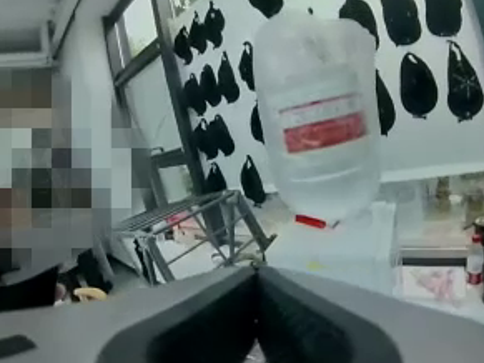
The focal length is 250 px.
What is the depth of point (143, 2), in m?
1.79
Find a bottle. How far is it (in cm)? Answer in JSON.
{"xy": [321, 114], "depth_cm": 50.2}
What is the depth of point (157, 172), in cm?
219.4
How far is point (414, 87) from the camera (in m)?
0.88
